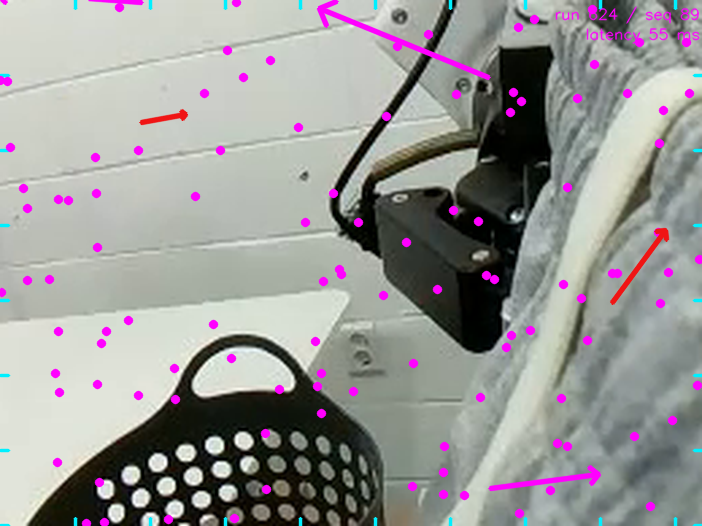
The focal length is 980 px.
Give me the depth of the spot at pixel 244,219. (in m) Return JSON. {"answer_m": 1.86}
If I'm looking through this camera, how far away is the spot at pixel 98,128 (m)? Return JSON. {"answer_m": 1.88}
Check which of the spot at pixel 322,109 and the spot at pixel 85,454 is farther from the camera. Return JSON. {"answer": "spot at pixel 322,109"}
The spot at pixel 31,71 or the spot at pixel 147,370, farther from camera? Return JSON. {"answer": "spot at pixel 31,71"}
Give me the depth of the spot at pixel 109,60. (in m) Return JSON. {"answer_m": 1.83}
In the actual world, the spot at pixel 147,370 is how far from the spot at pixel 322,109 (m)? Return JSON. {"answer_m": 0.67}
